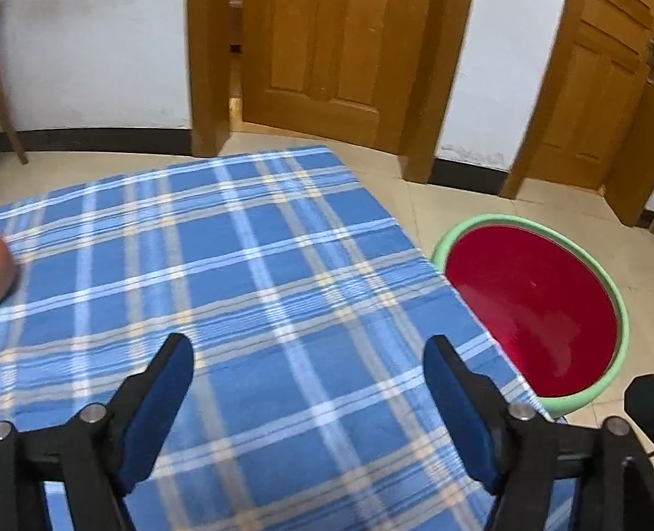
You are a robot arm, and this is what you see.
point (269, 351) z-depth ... 23.8 cm.
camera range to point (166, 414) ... 8.8 cm.
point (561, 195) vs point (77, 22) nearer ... Point (77, 22).
